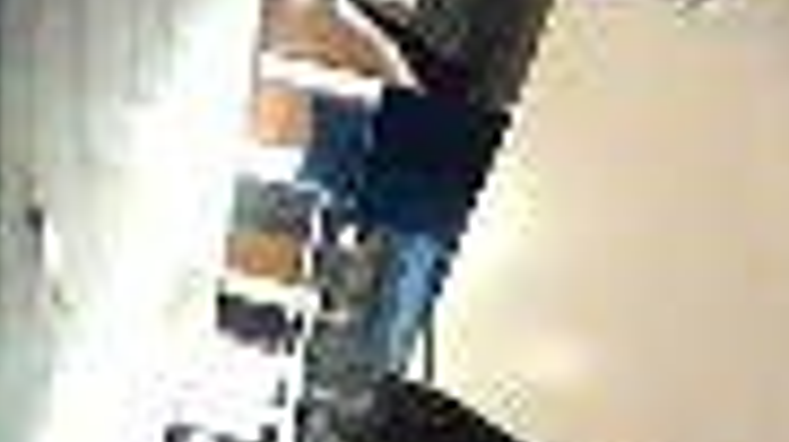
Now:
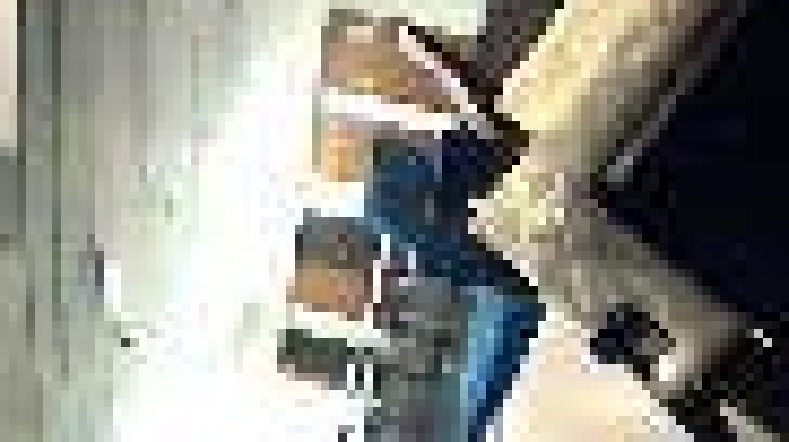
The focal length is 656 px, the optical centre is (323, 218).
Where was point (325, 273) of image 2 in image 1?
[259, 239]
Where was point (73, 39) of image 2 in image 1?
[12, 1]
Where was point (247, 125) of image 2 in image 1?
[184, 91]
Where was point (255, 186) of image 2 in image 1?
[192, 151]
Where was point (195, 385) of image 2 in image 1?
[132, 348]
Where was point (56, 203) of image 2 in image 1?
out of view
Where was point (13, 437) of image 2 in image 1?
out of view
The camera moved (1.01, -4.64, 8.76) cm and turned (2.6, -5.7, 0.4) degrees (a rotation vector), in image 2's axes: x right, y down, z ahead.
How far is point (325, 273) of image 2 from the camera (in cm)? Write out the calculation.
Same point in image 1: (259, 239)
Lens distortion: small
Corrected for the turn = (259, 239) rotated by (-2.6, 5.7, -0.4) degrees = (325, 269)
Parallax in y = 269 - 273 = -4 px, too small to triangulate
Depth: about 630.1 cm
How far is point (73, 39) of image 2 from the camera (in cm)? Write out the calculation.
Same point in image 1: (12, 1)
Lens distortion: too large to triangulate
Depth: about 390.3 cm
